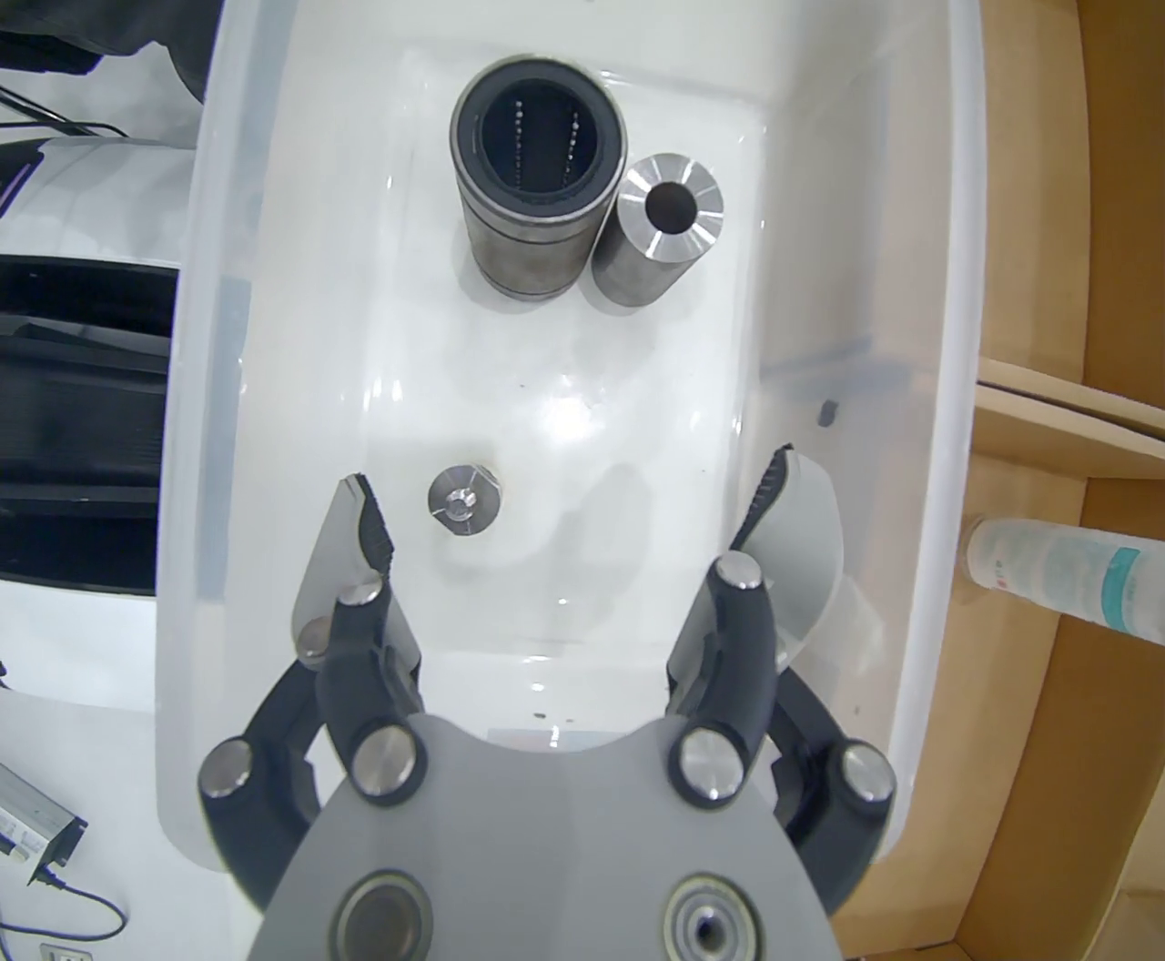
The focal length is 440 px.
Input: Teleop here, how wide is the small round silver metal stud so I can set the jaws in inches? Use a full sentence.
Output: Side to side, the width of the small round silver metal stud is about 1.0 in.
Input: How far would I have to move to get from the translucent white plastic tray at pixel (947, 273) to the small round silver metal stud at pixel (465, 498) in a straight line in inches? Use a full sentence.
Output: Going straight from the translucent white plastic tray to the small round silver metal stud covers 6.1 in.
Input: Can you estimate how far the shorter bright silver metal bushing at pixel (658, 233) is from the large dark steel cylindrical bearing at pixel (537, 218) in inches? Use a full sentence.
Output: The 3D distance between the large dark steel cylindrical bearing and the shorter bright silver metal bushing comes to 1.8 in.
